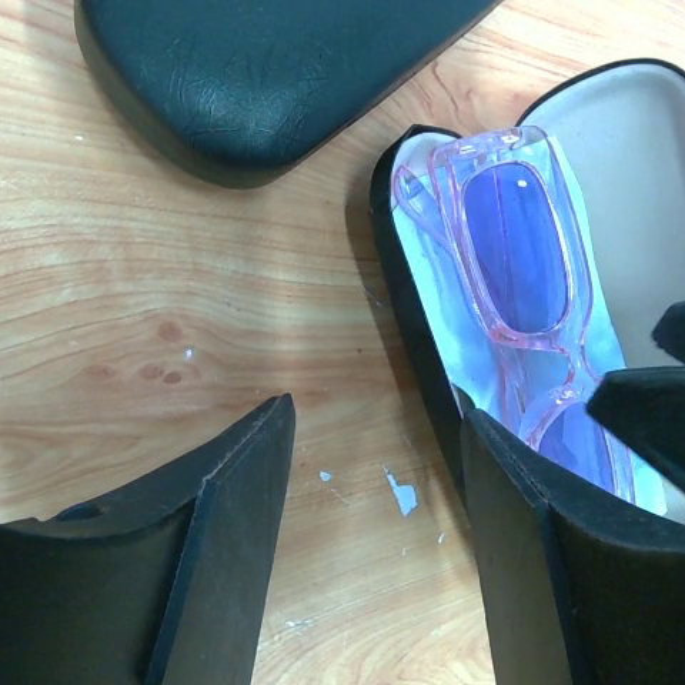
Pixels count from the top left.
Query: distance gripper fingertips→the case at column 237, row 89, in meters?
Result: 0.085
